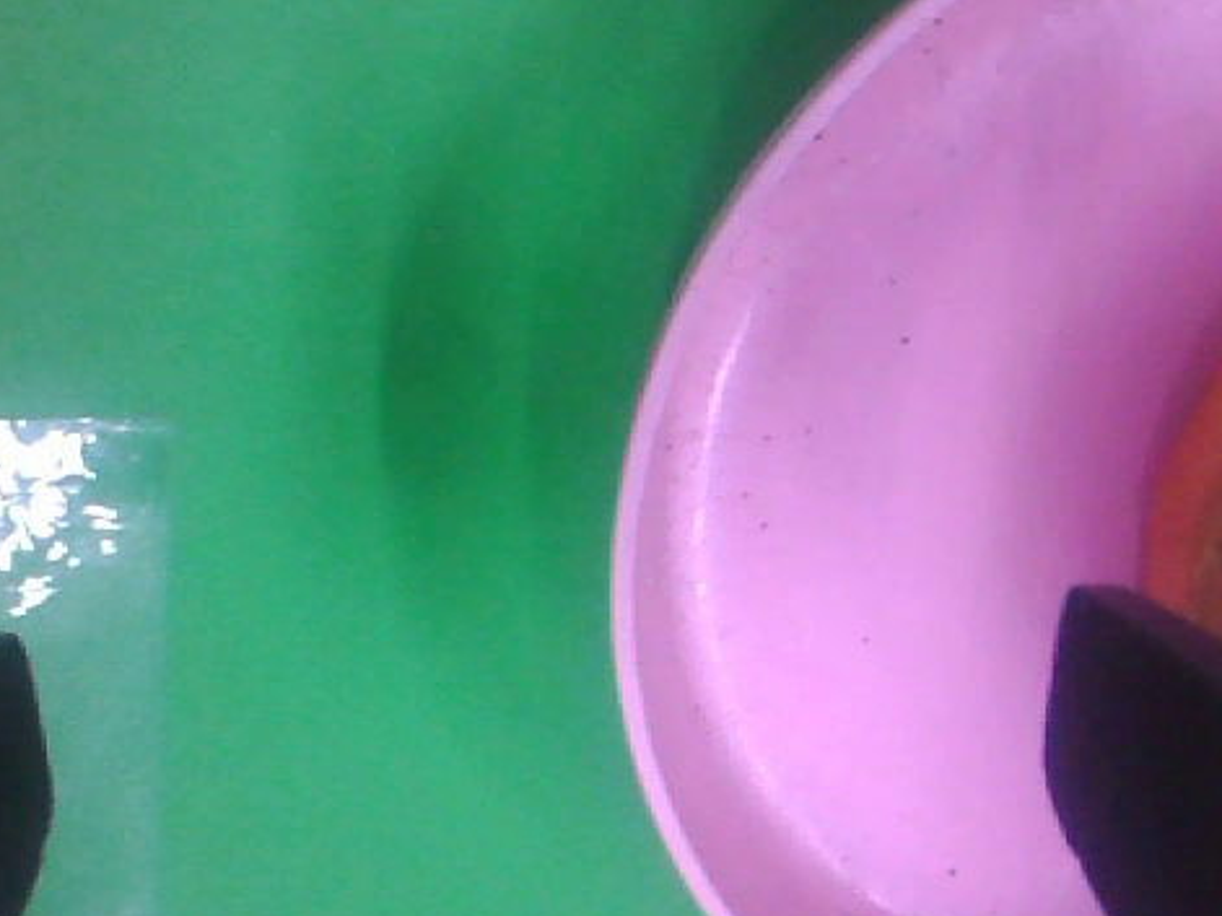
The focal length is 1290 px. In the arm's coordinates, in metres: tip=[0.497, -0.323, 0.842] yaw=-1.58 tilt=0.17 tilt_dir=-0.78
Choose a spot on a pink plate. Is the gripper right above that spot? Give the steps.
Pink plate: at (953, 315)
Going straight down, the gripper lands at: (447, 449)
Gap right in the image ≈ 0.075 m
Gap up in the image ≈ 0.021 m
Image right, in the arm's axes = (cos(yaw), sin(yaw)) = (cos(-1.58), sin(-1.58)) = (-0.009, -1.000)
Image up, in the arm's axes = (-sin(yaw), cos(yaw)) = (1.000, -0.009)
Move = gap right · image right + gap up · image up = 0.075 · (-0.009, -1.000) + 0.021 · (1.000, -0.009) = (0.020, -0.075) m
New position = tip + move = (0.497, -0.323) + (0.020, -0.075) = (0.517, -0.398) m
Distance to move = √(0.020² + (-0.075)²) = 0.078 m
Lined up (within 0.02 m)? 0.078 ≥ 0.02, so no
